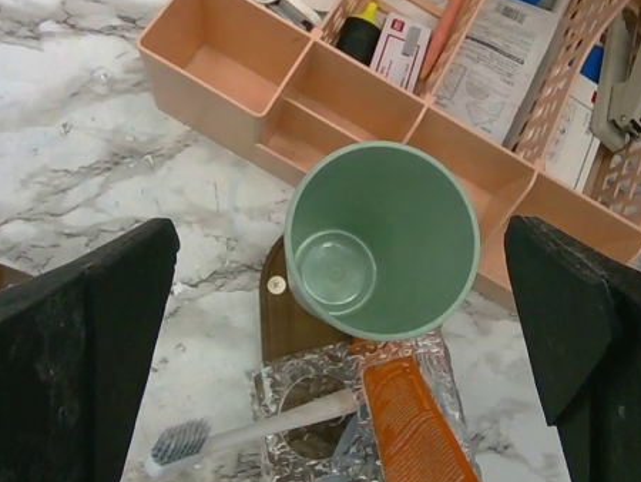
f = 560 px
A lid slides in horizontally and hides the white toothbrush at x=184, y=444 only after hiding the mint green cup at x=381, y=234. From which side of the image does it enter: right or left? right
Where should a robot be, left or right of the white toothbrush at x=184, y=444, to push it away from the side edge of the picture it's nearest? left
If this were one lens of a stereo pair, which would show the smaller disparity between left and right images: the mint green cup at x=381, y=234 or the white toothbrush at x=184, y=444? the mint green cup
